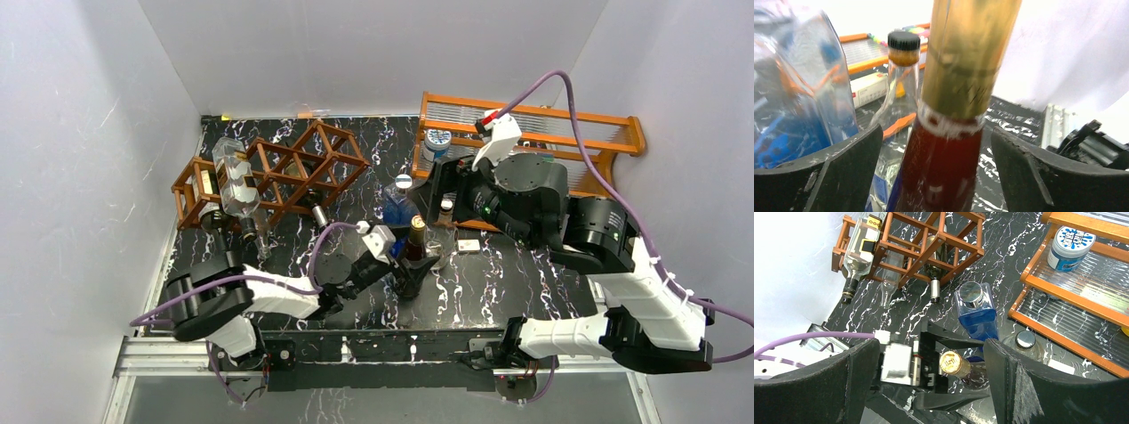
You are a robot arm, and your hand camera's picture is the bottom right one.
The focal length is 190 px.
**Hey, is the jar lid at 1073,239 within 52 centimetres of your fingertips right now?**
Yes

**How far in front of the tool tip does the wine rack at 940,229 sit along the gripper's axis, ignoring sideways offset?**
Around 356 millimetres

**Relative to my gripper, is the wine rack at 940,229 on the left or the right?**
Right

